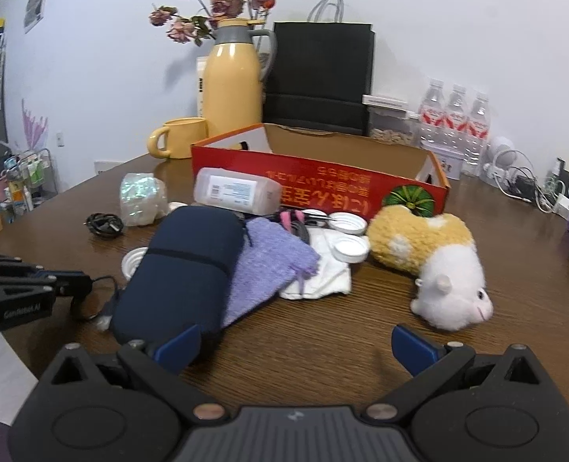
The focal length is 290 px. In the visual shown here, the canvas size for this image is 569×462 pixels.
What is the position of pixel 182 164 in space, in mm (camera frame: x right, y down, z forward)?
(-202, -134, 548)

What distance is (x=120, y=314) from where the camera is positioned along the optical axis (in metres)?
0.160

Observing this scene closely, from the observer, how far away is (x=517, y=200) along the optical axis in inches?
20.96

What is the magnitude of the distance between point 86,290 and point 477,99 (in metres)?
0.841

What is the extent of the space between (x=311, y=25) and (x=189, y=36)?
0.305 m

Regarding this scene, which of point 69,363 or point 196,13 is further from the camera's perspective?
point 196,13

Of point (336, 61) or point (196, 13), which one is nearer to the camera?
point (336, 61)

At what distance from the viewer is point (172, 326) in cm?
16.0

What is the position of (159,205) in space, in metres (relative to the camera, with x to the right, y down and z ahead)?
(-0.141, -0.031, 0.311)

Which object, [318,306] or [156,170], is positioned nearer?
[318,306]

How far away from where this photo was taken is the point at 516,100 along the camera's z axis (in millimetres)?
533

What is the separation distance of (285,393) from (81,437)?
13.6 cm

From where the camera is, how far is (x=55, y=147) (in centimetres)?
133.2

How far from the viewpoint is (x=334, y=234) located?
283 mm

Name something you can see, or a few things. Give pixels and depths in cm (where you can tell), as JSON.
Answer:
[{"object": "open red cardboard box", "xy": [320, 180], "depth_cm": 33.0}, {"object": "purple cloth", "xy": [269, 263], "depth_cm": 22.8}, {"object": "yellow-and-white plush toy", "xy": [435, 263], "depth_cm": 20.7}, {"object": "case", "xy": [186, 267], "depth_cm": 19.5}, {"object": "cable", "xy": [116, 289]}]

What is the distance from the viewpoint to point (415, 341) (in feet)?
0.334

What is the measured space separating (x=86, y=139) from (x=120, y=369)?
1.548 m

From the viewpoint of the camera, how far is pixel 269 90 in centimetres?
69.4
